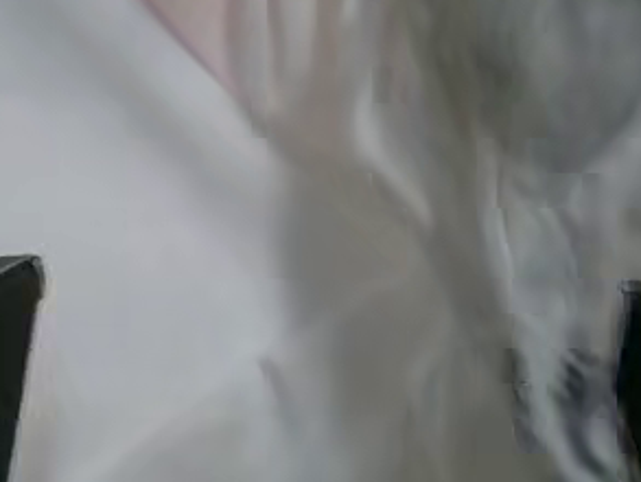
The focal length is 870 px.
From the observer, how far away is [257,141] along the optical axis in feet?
0.638

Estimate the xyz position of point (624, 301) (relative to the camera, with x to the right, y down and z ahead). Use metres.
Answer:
(0.034, 0.007, 0.100)

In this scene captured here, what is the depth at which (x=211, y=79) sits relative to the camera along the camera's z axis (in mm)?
200

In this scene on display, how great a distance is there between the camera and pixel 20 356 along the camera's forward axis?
0.307 feet

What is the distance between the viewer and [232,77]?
19.7 centimetres

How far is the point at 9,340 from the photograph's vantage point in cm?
8.9

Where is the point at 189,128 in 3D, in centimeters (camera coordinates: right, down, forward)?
(-3.0, -2.6, 19.8)

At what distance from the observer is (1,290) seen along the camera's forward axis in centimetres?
8.6

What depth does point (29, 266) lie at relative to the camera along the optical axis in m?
0.098

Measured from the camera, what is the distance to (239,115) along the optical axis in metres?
0.197

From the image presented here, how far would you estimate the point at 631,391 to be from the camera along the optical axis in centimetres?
9.8
